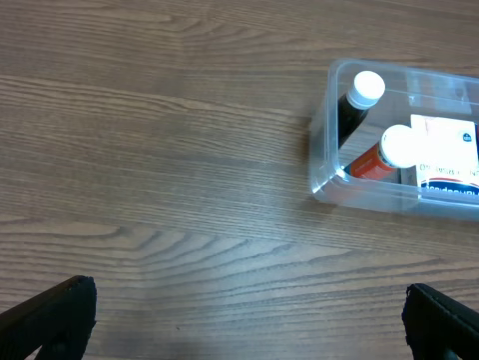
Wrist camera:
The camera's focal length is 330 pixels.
Operator: I'm curious, is the white cap at [365, 91] narrower than 0.04 m? Answer yes or no.
Robot: yes
Operator: Give the horizontal direction the white cap at [365, 91] has to move in to be centred in the image.
Robot: left
Operator: In this wrist photo, which way must the container at [423, 93] be shifted sideways to sit at the horizontal centre?
Robot: left
